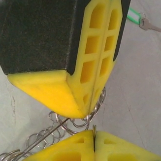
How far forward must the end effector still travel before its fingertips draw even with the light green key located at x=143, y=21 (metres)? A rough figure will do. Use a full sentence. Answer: Looking down the gripper's axis, the fingertips are behind the light green key located at x=143, y=21 by 0.31 metres.
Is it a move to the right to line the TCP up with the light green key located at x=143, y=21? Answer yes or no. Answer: Yes.
